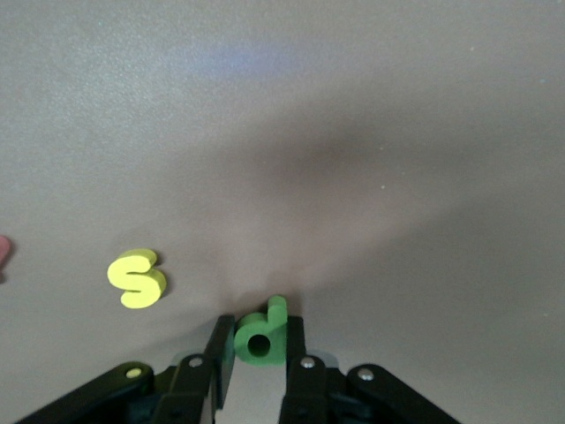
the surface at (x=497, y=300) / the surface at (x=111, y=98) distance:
19 cm
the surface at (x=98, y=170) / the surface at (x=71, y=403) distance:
9 cm
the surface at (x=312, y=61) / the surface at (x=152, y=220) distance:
9 cm
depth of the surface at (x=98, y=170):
14 cm
